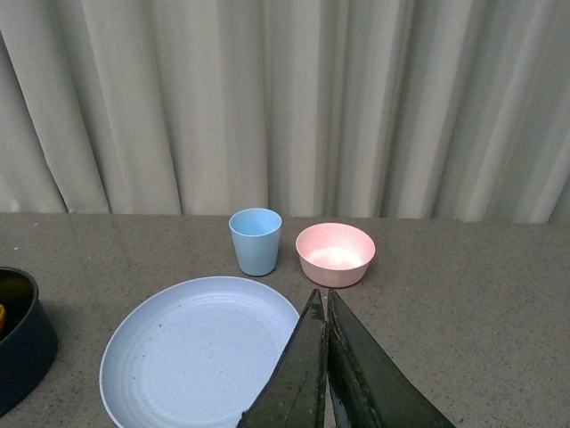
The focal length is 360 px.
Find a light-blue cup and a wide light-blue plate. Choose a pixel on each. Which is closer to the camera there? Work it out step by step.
Light-blue cup: at (256, 242), depth ≈ 49.5 cm
Wide light-blue plate: at (200, 352), depth ≈ 41.2 cm
Depths: 41.2 < 49.5
Closer: wide light-blue plate
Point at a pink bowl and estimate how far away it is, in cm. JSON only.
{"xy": [336, 254], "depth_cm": 58.2}
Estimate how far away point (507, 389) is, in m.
0.380
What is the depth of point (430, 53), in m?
0.565
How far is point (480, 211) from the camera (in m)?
0.685
